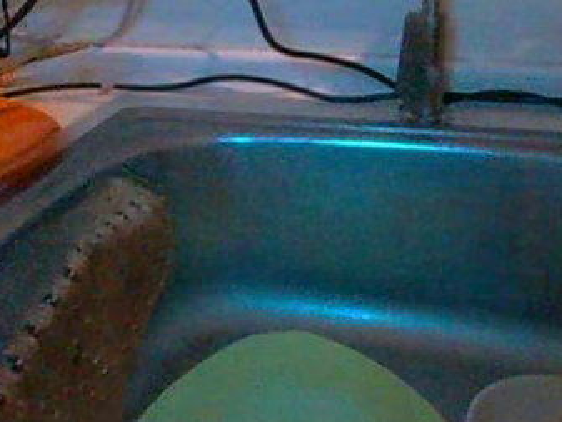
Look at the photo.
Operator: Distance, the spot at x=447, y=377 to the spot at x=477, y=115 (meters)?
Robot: 0.212
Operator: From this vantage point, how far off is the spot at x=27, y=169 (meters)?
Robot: 0.476
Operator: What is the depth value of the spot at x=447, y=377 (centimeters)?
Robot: 51.2
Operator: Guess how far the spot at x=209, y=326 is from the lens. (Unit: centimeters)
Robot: 56.4
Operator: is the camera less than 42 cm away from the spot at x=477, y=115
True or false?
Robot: false
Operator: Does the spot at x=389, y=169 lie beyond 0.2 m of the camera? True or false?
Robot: true
